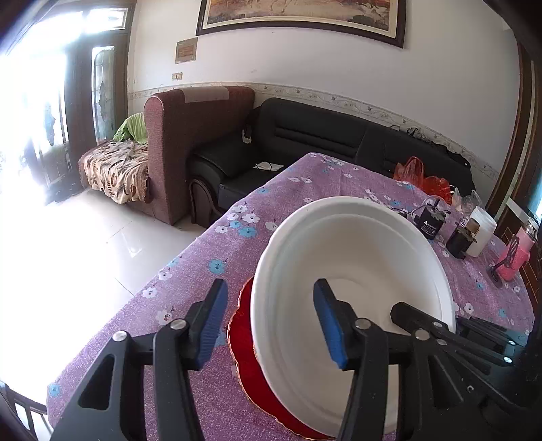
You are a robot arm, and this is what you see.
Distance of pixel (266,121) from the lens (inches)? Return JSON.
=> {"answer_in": 55.8}
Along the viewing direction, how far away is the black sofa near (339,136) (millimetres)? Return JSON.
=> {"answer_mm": 1296}
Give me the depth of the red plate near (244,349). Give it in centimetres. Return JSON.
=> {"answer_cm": 14.6}
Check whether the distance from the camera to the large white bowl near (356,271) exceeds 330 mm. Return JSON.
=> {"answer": false}
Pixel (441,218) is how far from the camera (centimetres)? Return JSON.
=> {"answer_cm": 34.4}
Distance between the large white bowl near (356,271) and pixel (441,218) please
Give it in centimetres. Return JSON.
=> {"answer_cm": 35.9}
